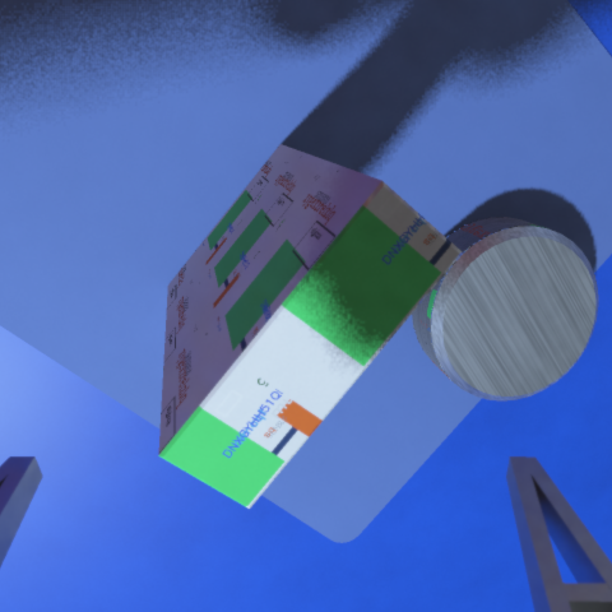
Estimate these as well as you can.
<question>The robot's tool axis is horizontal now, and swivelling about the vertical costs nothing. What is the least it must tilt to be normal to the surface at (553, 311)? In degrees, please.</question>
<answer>90 deg.</answer>
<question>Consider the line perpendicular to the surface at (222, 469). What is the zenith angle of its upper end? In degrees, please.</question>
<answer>0 deg.</answer>
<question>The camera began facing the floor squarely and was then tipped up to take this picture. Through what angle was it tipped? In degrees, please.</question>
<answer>19 deg.</answer>
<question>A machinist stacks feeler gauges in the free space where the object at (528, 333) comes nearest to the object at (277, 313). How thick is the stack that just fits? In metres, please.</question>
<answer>0.061 metres.</answer>
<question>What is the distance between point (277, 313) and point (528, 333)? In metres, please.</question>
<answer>0.188 metres.</answer>
